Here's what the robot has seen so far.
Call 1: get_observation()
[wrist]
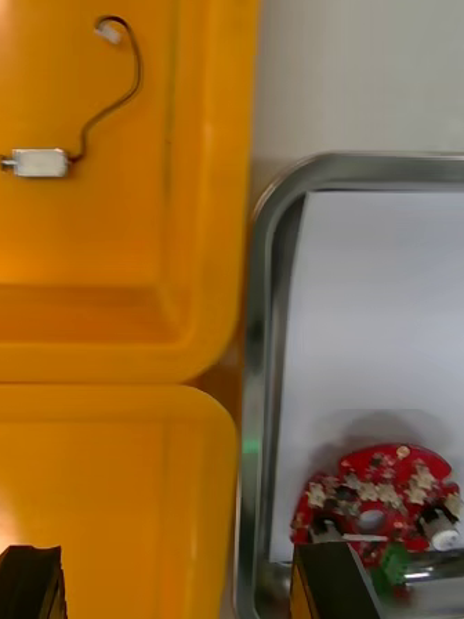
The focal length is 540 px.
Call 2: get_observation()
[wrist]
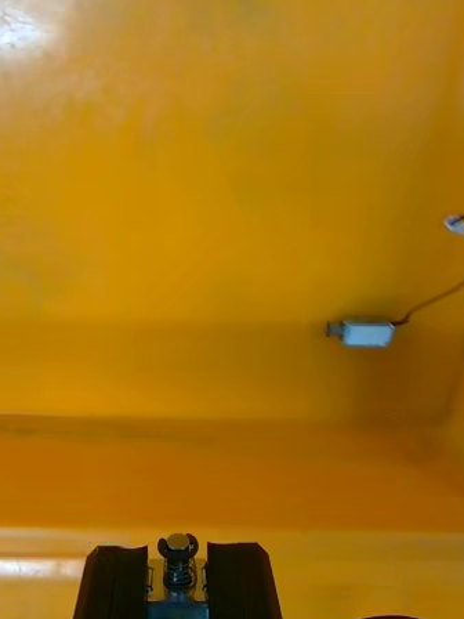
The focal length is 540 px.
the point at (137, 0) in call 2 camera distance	190 millimetres
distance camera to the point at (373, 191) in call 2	229 millimetres
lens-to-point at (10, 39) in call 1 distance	212 millimetres
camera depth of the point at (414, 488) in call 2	245 millimetres
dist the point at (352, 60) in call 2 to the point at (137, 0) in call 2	82 millimetres
